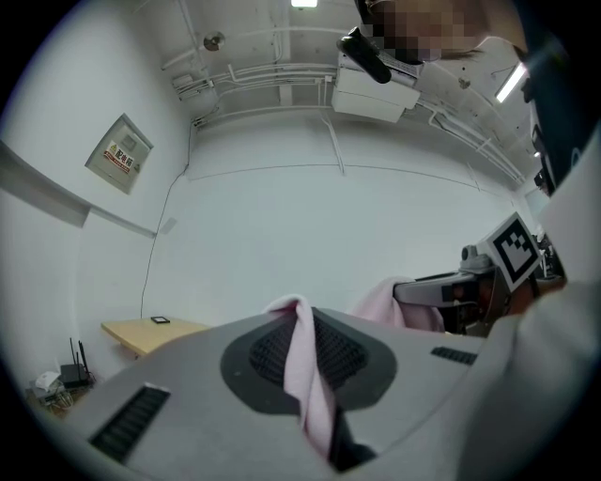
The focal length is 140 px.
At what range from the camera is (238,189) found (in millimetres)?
1246

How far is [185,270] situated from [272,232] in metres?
0.87

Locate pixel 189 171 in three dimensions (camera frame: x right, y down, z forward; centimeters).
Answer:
(-134.5, -81.5, 134.3)

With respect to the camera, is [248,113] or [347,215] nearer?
[347,215]

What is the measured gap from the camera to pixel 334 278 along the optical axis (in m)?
1.01

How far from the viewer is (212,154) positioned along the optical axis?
1.40m

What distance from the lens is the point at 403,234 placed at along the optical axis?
1083 millimetres

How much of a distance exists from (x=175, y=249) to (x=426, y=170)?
9.461ft

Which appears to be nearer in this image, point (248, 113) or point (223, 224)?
point (223, 224)

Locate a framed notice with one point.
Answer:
(118, 153)

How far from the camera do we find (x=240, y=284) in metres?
1.01

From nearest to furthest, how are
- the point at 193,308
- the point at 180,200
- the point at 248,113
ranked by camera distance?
the point at 193,308, the point at 180,200, the point at 248,113

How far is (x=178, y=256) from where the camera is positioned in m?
1.07

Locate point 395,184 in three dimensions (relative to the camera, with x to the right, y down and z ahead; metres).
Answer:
(0.957, -0.553, 1.226)

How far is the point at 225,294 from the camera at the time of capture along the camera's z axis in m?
0.98

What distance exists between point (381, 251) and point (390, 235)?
6.73 inches

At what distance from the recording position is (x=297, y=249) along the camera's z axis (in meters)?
1.07

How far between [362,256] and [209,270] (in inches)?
48.46
